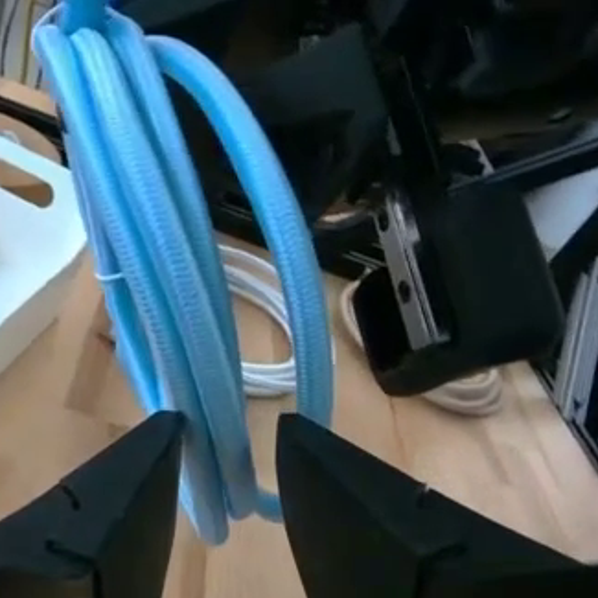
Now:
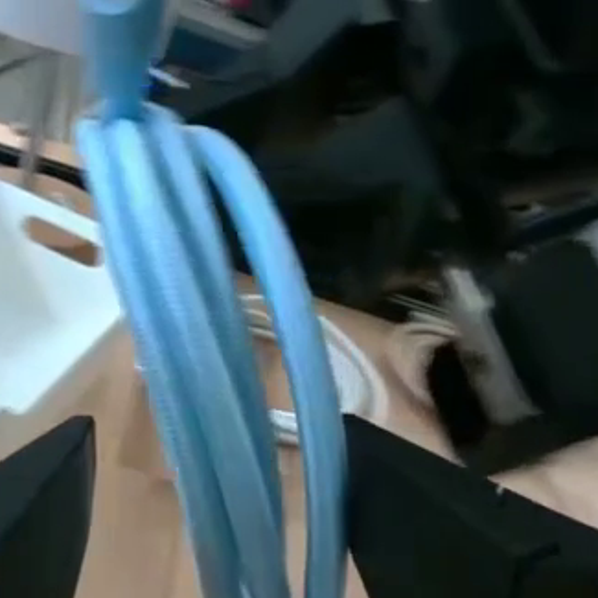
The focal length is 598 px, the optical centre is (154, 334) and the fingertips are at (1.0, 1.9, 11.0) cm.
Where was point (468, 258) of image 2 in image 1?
[404, 191]
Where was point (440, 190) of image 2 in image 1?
[385, 121]
